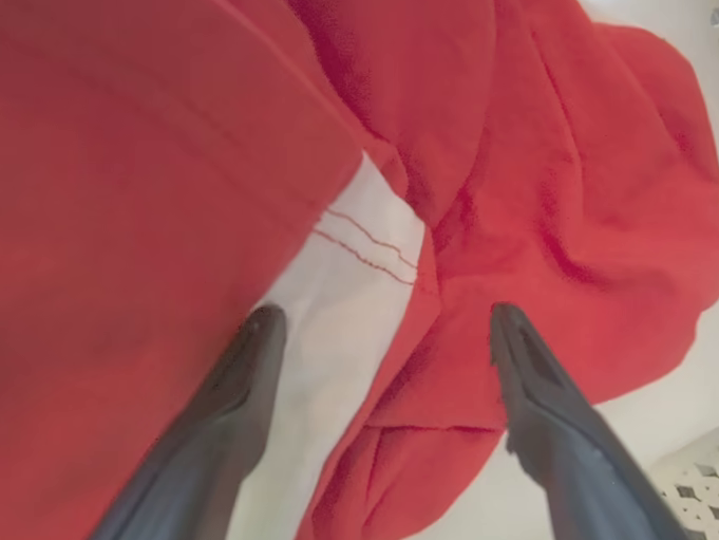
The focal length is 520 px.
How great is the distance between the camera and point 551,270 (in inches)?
5.79

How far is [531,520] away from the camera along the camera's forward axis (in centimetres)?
18.4

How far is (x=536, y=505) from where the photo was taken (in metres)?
0.18

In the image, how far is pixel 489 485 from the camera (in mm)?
179
